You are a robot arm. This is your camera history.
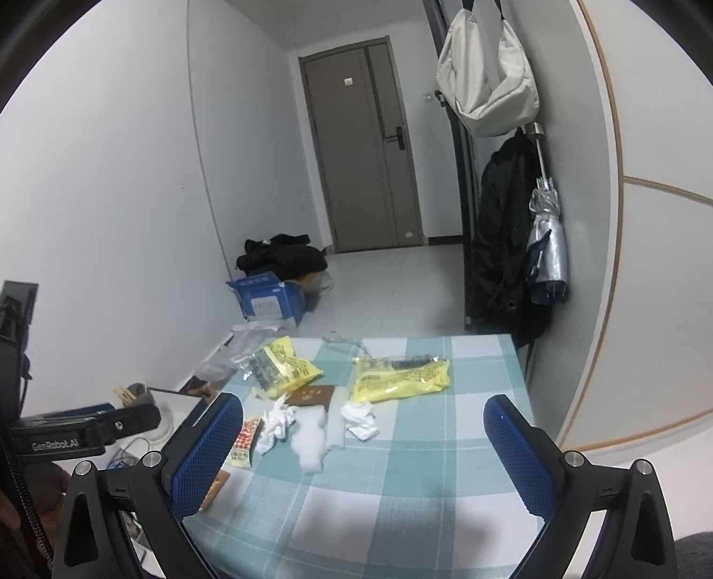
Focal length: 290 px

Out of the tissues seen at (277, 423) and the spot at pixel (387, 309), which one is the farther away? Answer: The spot at pixel (387, 309) is further.
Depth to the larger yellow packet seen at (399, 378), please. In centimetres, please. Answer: Roughly 34.8 cm from the viewpoint.
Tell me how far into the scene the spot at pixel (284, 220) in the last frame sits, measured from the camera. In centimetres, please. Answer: It's about 202.0 cm away.
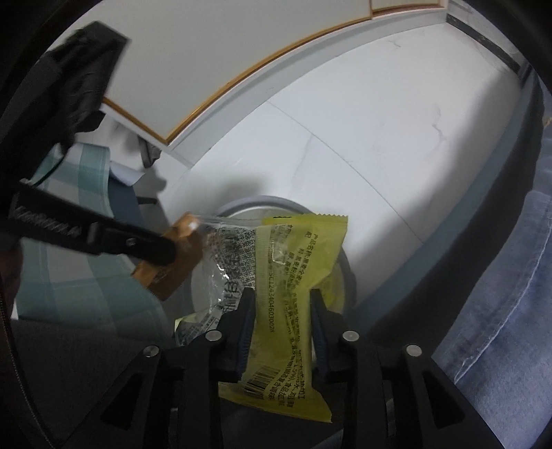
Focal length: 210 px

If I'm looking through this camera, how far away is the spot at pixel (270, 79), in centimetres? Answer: Roughly 44.9 cm.
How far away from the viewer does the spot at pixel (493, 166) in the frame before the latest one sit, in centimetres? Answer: I'd say 47.1 cm.
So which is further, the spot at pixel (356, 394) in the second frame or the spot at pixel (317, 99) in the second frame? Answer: The spot at pixel (317, 99) in the second frame is deeper.
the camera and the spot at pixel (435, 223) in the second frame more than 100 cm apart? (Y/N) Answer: N
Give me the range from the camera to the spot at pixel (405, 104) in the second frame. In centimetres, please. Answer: Roughly 44.7 cm from the viewpoint.
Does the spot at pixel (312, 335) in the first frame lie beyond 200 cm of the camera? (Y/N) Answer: N
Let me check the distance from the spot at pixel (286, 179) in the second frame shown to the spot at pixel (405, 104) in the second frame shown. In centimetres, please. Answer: The distance is about 43.0 cm.
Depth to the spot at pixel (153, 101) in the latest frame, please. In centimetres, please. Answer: I'd estimate 30.9 cm.
